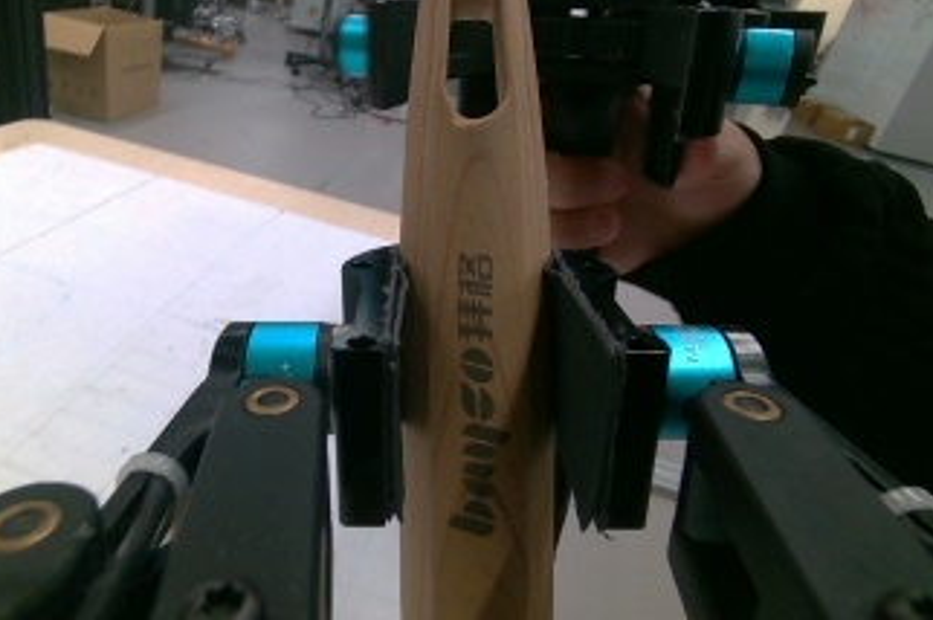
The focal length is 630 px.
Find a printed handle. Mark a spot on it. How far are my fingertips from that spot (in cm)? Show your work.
Where the fingertips would meet: pixel (465, 313), depth ~ 11.4 cm
Printed handle: pixel (479, 215), depth ~ 8.5 cm
Forward = object depth - fingertip depth = 8.5 - 11.4 = -2.9 cm
Right of the fingertips ~ 0.0 cm
Down from the fingertips ~ -1.5 cm
Total distance = sqrt(forward**2 + right**2 + down**2) = sqrt((-2.9)**2 + 0.0**2 + (-1.5)**2) = 3.3 cm
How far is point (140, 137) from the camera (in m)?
2.396
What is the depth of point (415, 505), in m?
0.087
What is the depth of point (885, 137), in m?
3.724
